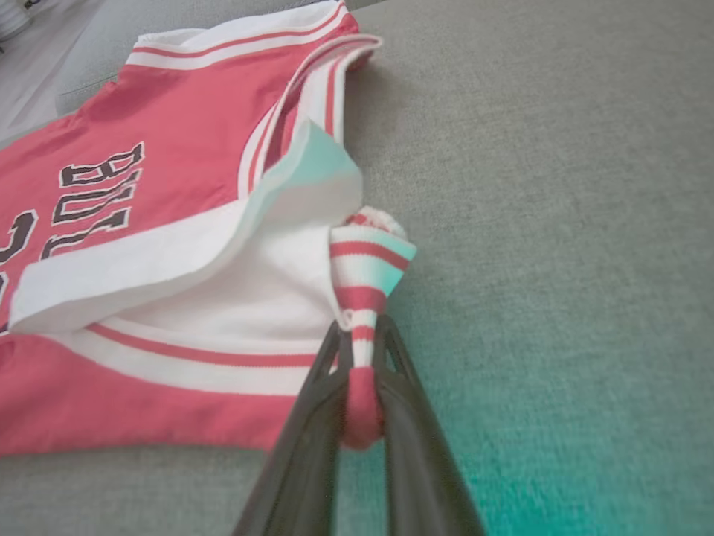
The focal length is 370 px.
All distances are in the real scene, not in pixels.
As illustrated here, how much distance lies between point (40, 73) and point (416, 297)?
2.453 metres

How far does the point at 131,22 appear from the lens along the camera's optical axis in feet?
1.638

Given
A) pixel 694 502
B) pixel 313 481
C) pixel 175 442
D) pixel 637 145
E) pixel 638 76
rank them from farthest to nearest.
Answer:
pixel 638 76 → pixel 637 145 → pixel 175 442 → pixel 694 502 → pixel 313 481

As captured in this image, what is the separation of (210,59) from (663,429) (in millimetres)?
293

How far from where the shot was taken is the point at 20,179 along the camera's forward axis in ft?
0.797

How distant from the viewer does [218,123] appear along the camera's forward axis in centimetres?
20.6

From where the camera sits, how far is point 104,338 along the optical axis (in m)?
0.131

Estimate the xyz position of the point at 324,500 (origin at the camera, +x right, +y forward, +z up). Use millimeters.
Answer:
(-5, 58, -39)

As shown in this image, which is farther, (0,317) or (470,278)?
(0,317)

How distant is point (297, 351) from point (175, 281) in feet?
0.157

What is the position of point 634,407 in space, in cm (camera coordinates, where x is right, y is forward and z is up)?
(7.5, 9.4, -3.7)

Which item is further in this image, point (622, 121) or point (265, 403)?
point (622, 121)

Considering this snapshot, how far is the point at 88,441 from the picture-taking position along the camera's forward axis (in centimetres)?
12.1

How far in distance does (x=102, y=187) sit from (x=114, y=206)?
0.027 metres

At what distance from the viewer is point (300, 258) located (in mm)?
107

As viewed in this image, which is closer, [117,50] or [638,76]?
[638,76]

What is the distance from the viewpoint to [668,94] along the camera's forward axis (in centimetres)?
15.2

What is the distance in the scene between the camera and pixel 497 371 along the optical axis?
0.107 m

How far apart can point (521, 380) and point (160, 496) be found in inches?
4.72

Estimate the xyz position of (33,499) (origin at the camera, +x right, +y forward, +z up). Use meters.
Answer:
(-0.118, 0.122, -0.084)

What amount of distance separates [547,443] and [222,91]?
23.7 cm

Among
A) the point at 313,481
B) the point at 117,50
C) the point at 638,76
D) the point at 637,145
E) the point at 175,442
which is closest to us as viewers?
the point at 313,481

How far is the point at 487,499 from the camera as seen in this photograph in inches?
3.58
